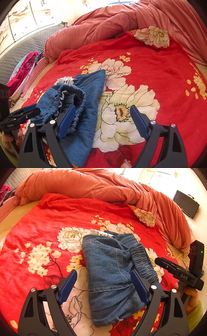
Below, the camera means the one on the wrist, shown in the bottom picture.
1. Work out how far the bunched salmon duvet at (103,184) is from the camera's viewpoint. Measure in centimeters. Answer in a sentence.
Relative to the camera, the bunched salmon duvet at (103,184) sits at a depth of 37.2 cm.
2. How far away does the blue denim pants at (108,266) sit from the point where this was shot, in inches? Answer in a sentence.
The blue denim pants at (108,266) is at a depth of 5.1 in.
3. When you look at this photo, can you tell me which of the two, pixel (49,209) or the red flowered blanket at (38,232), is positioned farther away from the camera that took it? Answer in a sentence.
Of pixel (49,209) and the red flowered blanket at (38,232), the camera is farther from pixel (49,209).
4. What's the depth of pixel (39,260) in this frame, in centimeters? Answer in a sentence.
The range from the camera to pixel (39,260) is 13.8 cm.
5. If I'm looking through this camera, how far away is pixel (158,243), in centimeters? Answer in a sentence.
The distance from the camera to pixel (158,243) is 34.4 cm.
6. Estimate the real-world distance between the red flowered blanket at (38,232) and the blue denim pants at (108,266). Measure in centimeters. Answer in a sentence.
The real-world distance between the red flowered blanket at (38,232) and the blue denim pants at (108,266) is approximately 22.4 cm.
